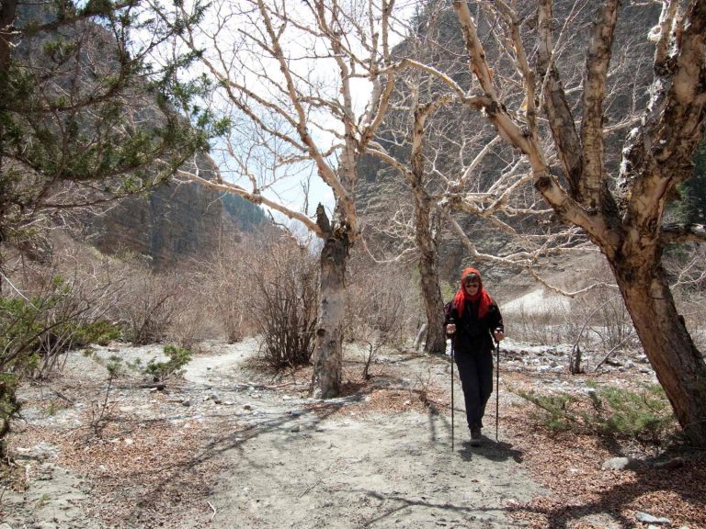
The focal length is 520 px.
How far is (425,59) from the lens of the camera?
9.18 m

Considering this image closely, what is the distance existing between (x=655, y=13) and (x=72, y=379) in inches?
1028

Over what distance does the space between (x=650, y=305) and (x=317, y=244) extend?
912 centimetres

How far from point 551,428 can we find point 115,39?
15.2ft

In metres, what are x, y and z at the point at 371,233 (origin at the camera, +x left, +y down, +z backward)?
(-0.59, -0.99, -16.70)

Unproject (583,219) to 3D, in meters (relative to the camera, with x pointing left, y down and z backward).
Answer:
(-1.72, -0.33, -3.93)

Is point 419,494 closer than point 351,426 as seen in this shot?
Yes

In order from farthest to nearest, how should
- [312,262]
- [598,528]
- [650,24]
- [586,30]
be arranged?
[650,24] > [586,30] > [312,262] > [598,528]

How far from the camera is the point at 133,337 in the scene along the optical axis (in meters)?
13.2

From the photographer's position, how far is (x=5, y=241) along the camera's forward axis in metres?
3.41

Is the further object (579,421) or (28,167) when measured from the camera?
(579,421)

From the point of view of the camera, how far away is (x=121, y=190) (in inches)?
139

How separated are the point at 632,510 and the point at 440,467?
1.29 m

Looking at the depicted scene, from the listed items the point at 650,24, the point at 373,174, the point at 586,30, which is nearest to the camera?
the point at 586,30

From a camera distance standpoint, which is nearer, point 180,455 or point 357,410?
point 180,455

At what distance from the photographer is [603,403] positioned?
5.43 meters

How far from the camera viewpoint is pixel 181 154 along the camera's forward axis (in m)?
3.81

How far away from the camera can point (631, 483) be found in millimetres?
3546

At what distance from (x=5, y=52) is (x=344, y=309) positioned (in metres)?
4.59

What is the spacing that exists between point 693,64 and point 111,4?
145 inches

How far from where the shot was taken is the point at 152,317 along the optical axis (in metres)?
13.6

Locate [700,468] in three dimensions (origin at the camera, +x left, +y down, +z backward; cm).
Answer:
(-238, 140, -362)

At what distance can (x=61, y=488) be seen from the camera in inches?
133
